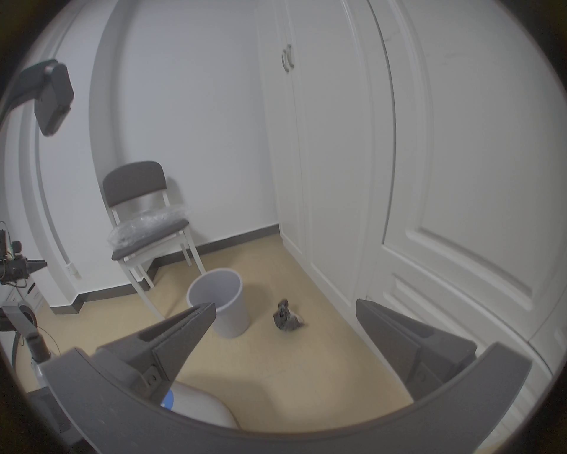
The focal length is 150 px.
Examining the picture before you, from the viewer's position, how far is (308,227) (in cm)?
68.4

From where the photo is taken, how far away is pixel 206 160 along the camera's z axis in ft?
3.099

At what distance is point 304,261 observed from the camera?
2.712ft

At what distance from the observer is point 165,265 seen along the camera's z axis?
1.058 meters

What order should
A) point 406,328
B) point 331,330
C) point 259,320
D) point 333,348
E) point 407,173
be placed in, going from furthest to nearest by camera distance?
1. point 259,320
2. point 331,330
3. point 333,348
4. point 407,173
5. point 406,328

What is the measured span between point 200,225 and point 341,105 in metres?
1.150

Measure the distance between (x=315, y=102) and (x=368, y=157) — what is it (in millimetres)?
268

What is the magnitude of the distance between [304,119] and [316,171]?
197 mm

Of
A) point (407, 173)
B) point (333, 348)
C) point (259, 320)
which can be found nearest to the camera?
point (407, 173)

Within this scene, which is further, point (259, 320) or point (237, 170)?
point (237, 170)

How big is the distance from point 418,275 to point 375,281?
0.451ft

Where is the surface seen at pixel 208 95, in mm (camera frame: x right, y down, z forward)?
(-512, -898, 768)

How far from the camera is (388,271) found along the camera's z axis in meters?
0.317

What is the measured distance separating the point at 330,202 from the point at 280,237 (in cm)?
85.7

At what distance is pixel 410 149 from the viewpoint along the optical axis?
20.5 centimetres

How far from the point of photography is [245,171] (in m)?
1.081

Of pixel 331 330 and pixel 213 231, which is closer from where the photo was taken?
pixel 331 330

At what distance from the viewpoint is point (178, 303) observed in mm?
724

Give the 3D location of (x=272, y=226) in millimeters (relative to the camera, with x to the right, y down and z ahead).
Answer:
(-91, -5, 1338)

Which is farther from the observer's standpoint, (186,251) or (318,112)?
(186,251)

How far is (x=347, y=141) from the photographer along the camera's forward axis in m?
0.342

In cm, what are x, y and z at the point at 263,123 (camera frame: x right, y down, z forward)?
(-14.6, -76.9, 98.8)

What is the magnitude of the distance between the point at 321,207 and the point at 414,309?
0.425 metres
